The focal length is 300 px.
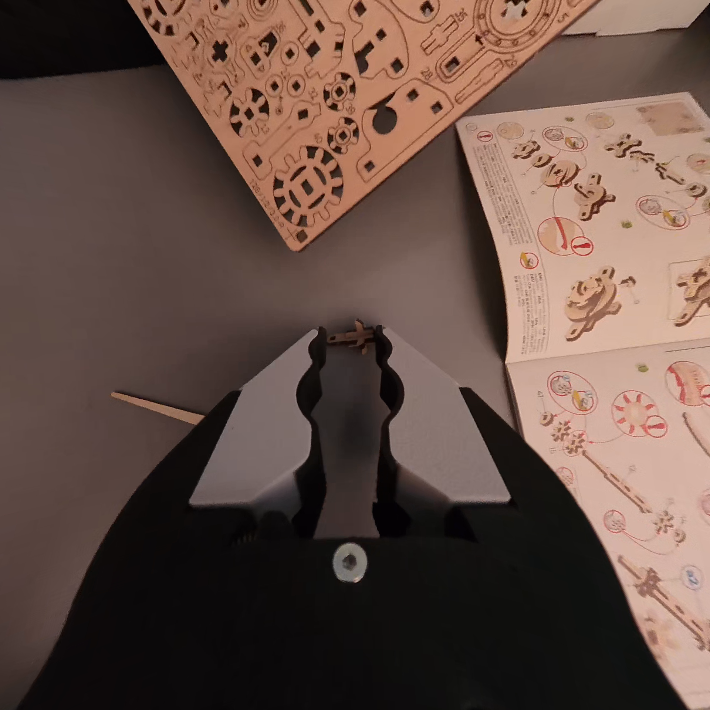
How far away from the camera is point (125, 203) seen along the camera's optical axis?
0.566 feet

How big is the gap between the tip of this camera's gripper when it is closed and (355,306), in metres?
0.01

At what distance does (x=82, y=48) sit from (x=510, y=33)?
0.24m

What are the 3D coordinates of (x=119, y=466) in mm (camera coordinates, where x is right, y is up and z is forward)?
(-116, -55, 148)

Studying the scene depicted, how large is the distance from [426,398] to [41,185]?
24.9 cm

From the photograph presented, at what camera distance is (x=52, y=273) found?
16.6 centimetres

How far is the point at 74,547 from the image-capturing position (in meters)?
0.14

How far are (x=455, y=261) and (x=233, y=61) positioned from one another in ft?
0.43

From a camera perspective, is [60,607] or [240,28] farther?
[60,607]

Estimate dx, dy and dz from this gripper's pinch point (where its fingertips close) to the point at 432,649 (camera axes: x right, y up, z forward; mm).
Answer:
(12, -54, -112)

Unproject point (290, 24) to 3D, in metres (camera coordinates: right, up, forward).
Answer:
(-0.024, 0.124, 0.112)

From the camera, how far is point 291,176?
0.12 m

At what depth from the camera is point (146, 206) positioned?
172 millimetres

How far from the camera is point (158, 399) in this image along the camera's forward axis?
6.03 inches

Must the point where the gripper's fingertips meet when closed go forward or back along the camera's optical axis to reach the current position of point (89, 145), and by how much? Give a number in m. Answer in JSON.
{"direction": "forward", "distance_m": 0.026}

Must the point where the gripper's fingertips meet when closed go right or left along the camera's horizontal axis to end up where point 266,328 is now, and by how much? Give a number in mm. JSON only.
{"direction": "left", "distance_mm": 46}

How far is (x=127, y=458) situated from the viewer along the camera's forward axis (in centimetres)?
14.8

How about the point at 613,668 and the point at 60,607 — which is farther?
the point at 60,607

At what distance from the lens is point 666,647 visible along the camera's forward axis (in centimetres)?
12.9

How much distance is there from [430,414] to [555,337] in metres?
0.10

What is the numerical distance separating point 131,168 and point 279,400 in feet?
0.61

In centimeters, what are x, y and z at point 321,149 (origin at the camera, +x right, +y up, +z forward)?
(-1.3, 8.1, 11.7)

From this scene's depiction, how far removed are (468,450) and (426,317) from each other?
0.314 ft

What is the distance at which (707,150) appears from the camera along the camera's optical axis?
16.1cm

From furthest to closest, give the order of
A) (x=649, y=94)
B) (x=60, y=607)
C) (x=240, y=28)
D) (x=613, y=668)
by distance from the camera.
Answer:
1. (x=649, y=94)
2. (x=60, y=607)
3. (x=240, y=28)
4. (x=613, y=668)

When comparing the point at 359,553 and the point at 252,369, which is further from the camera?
the point at 252,369

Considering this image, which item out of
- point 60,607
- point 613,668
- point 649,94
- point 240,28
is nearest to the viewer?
point 613,668
